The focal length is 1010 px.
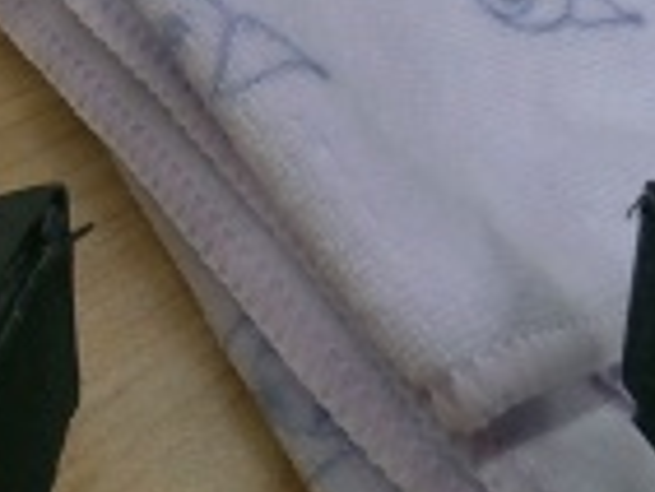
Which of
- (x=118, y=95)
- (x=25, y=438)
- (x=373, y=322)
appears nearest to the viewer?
(x=25, y=438)

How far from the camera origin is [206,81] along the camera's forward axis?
111 millimetres

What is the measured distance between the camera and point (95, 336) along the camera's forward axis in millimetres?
134

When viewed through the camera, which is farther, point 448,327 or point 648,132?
point 648,132

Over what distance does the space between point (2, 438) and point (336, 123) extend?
5.1 centimetres

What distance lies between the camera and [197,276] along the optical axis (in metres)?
0.134

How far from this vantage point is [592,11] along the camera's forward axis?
144 millimetres

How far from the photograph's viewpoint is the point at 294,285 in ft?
0.381

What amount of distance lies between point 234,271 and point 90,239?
0.099 ft

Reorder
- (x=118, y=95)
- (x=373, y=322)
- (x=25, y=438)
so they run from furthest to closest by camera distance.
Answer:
(x=118, y=95)
(x=373, y=322)
(x=25, y=438)

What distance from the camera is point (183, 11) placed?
4.47 inches

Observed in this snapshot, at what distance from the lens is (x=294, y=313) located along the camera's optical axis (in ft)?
0.382

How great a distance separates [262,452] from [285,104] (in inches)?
1.86

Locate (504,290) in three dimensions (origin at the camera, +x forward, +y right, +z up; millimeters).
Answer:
(106, 18, -4)

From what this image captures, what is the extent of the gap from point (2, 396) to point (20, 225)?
0.060 ft

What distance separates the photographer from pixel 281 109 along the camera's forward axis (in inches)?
4.29

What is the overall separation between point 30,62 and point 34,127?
0.012 metres

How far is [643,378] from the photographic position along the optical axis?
97mm

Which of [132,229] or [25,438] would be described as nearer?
[25,438]

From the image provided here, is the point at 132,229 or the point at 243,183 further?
the point at 132,229

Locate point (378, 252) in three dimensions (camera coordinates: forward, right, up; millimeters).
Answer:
(103, 5, -1)

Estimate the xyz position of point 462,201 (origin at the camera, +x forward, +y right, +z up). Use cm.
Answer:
(11.3, 1.5, 0.5)
